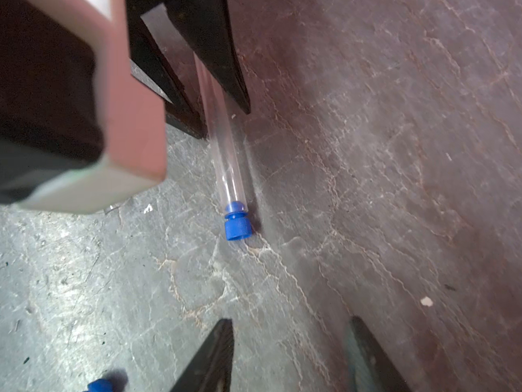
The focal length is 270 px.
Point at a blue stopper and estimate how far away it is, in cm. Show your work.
Location: (238, 225)
Endpoints: (233, 202), (240, 239)
Size in the image = √((240 - 233)² + (239 - 202)²) = 38 px
Physical size ≈ 2.2 cm
Distance = focal length × physical size / size in the image = 270 × 2.2 / 38 = 15.6 cm
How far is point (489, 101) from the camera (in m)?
0.224
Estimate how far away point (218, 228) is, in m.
0.173
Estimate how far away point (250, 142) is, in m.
0.192
